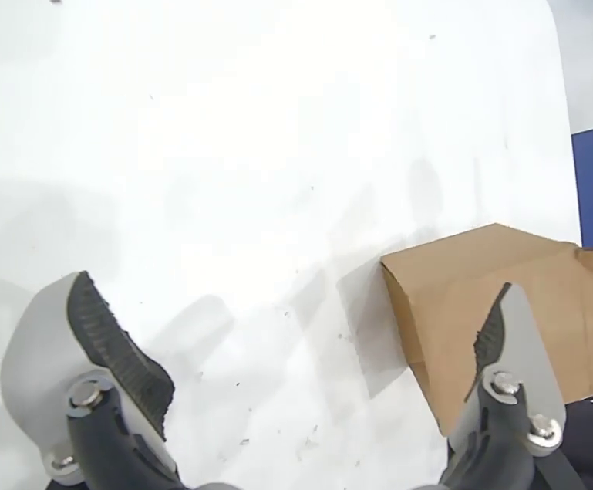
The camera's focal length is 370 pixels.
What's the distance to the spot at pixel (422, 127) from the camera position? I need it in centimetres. About 29.0 cm from the camera.
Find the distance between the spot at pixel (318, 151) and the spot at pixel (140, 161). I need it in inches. 3.9 in
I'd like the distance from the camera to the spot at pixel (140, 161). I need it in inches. 6.0 in from the camera.
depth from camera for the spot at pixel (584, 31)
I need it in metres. It's 3.475 m away.
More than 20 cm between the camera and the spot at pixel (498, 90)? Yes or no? yes
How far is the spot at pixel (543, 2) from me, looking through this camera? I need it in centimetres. Around 53.7 cm.
